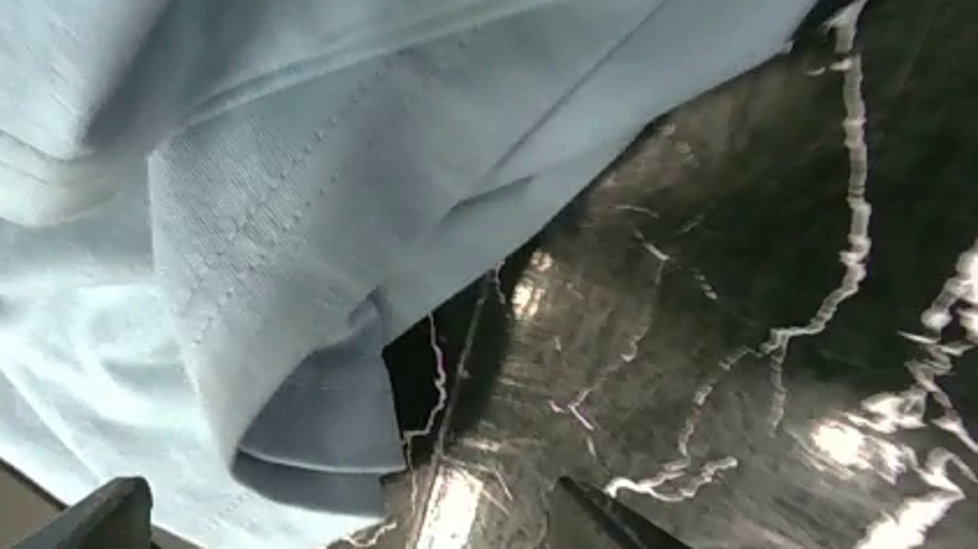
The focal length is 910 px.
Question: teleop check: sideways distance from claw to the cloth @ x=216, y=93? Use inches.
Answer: Best guess: 0.7 in to the left.

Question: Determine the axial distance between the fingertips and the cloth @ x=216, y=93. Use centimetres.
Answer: Roughly 3.7 cm.

